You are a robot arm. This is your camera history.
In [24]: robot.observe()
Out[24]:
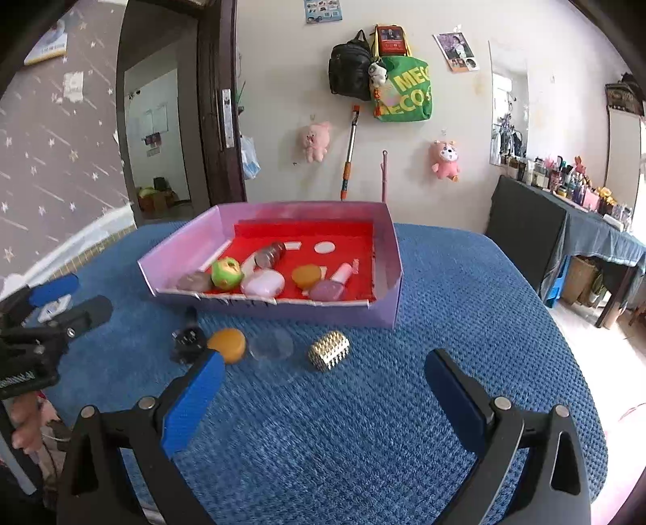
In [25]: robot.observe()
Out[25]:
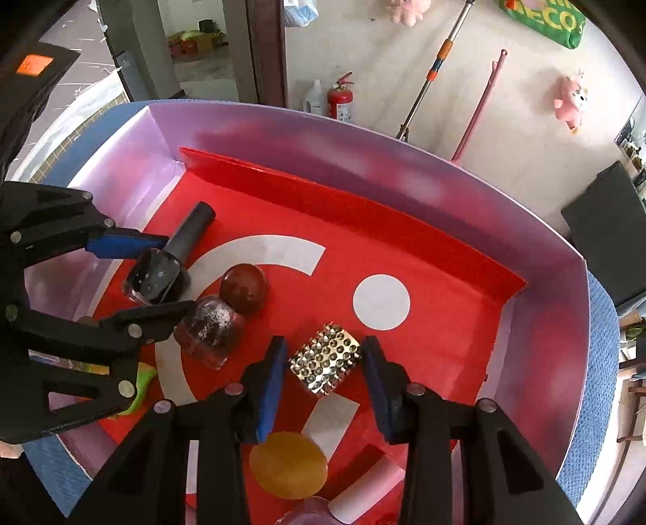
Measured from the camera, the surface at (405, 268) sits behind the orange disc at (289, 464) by 5.1 cm.
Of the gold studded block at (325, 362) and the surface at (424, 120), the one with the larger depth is the surface at (424, 120).
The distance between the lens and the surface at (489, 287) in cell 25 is 12.7 cm.
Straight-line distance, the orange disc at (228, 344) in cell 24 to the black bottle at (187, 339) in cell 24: 4.7 cm.
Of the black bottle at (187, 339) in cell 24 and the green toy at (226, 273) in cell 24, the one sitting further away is the green toy.
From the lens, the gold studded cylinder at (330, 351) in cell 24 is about 20.8 cm away.
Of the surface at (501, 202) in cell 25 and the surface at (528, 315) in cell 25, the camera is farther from the surface at (528, 315) in cell 25.
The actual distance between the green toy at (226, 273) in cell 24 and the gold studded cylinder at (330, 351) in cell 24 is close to 17.2 cm.
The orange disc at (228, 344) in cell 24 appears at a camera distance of 22.2 cm.
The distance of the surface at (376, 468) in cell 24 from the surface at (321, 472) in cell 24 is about 3.9 cm.
